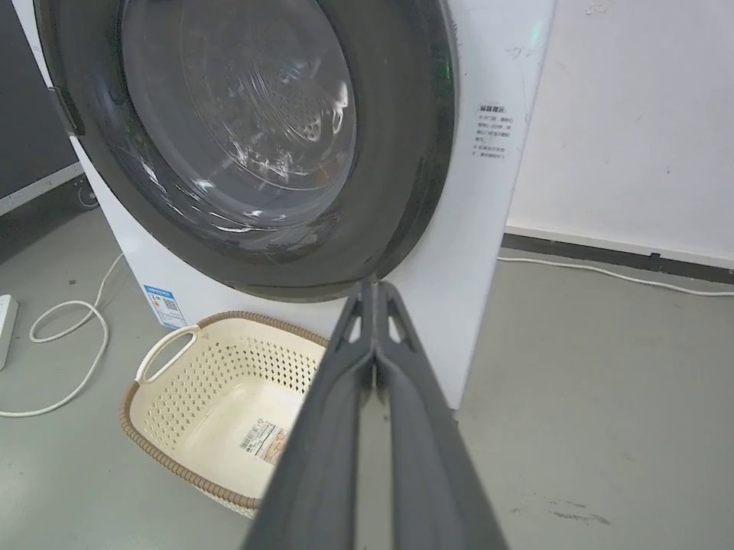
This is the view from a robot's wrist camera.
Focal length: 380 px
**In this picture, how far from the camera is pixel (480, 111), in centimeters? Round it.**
33 centimetres

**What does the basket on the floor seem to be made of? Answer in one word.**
Plastic

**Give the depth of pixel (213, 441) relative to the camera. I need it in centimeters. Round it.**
60 centimetres

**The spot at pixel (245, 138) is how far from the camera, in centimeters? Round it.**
48 centimetres

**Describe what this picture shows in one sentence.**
A gripper's grey fingers point toward a white front-loading washing machine with a dark round door, with an empty cream basket with a brown rim on the grey floor in front of it.

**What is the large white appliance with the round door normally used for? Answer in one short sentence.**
It is normally used for washing clothes.

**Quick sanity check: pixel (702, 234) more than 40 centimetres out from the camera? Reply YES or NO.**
YES

